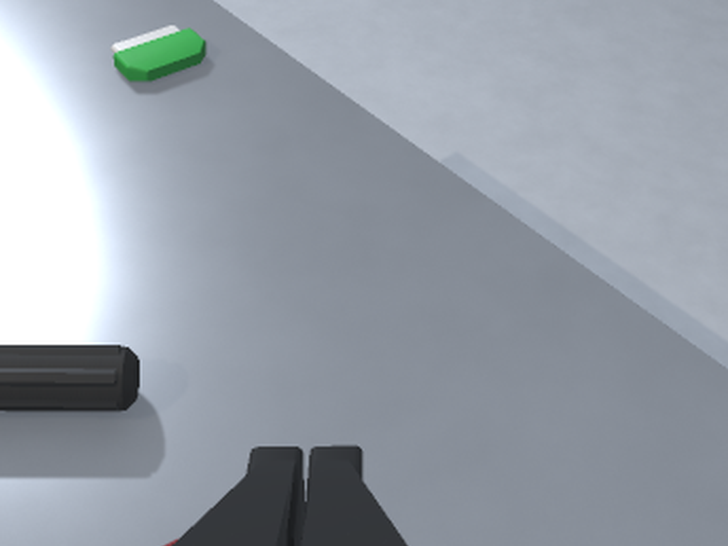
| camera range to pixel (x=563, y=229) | 1559 mm. |
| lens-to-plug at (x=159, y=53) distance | 463 mm. |
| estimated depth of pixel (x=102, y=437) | 328 mm. |
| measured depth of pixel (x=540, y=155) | 1683 mm. |
